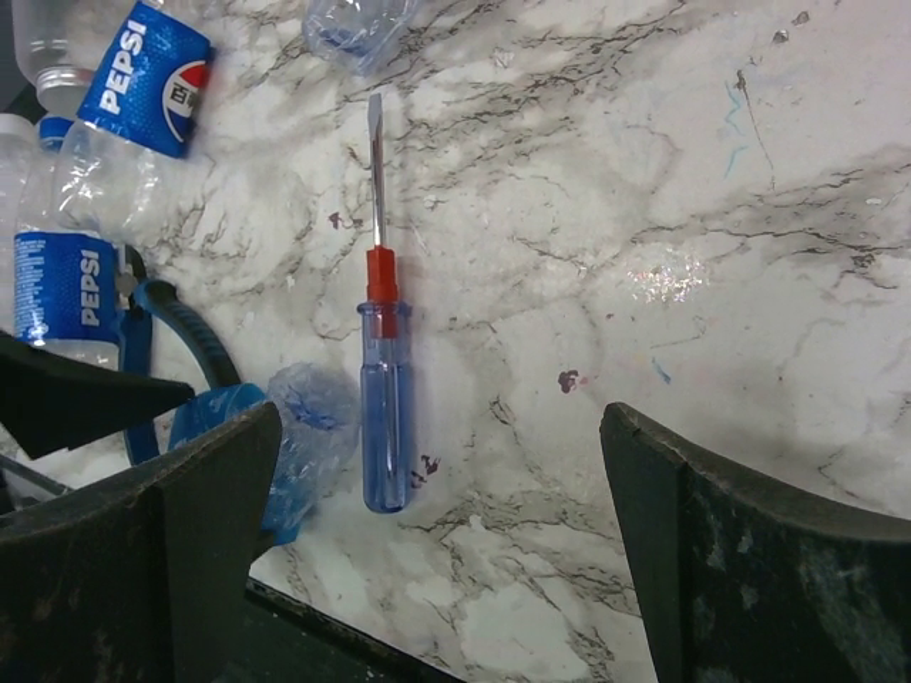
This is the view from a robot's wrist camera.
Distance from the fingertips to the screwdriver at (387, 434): 10.9 centimeters.
